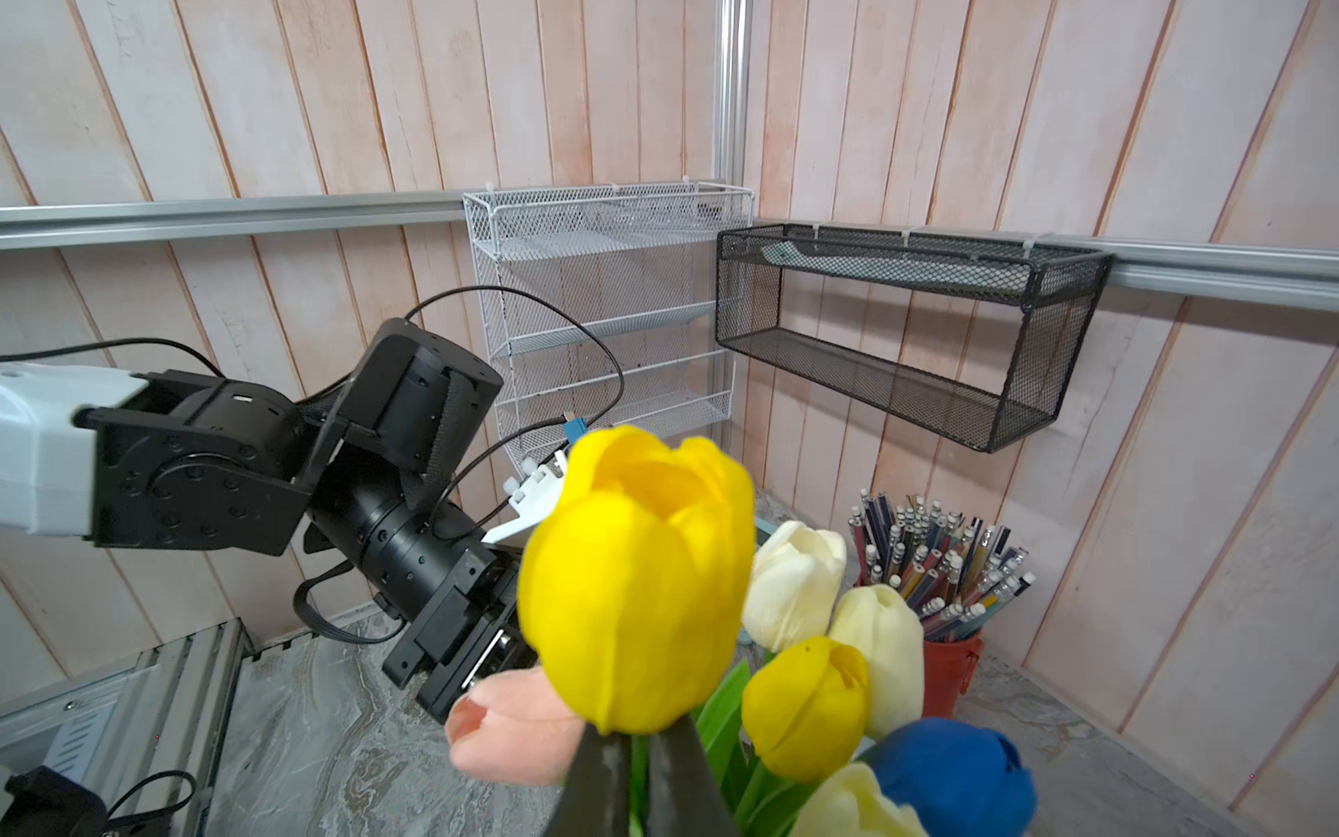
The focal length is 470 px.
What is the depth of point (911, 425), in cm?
57.1
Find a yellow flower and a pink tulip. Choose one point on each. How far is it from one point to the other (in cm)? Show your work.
Yellow flower: at (806, 695), depth: about 13.3 cm
Pink tulip: at (513, 730), depth: about 14.7 cm
Gap in the image plane: about 8.9 cm
Depth gap = 14.7 - 13.3 = 1.4 cm
Total distance = sqrt(gap in the image plane^2 + depth gap^2) = sqrt(8.9^2 + 1.4^2) = 9.0 cm
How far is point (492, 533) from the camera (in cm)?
24.7
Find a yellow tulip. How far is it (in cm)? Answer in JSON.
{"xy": [848, 809], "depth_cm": 10.6}
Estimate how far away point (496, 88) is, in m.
0.55
